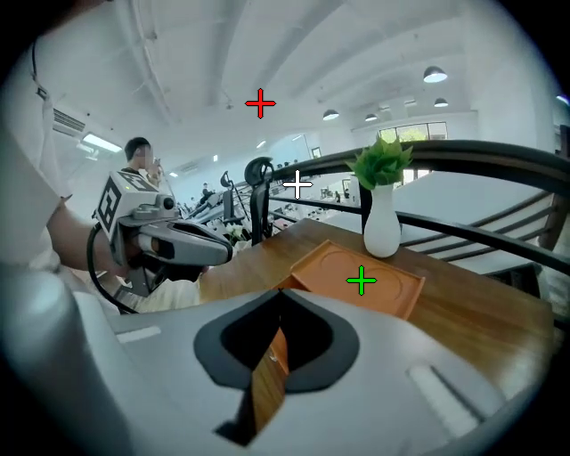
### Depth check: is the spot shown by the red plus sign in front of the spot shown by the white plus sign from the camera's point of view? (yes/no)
Yes

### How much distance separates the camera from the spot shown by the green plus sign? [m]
0.24 m.

